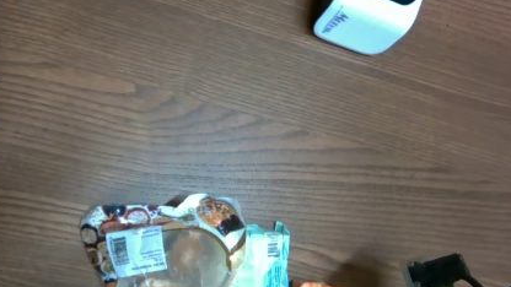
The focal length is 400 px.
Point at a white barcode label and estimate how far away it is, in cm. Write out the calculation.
Pixel: (138, 255)
Edge pixels: (110, 256), (162, 248)
Size in the image = sqrt((162 - 110)**2 + (256 - 248)**2) = 53 px
Real size ~ 4.6 cm
Distance = focal length * real size / size in the image = 400 * 4.6 / 53 = 34.7 cm
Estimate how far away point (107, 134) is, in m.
0.372
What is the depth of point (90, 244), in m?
0.357
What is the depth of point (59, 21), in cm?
36.9
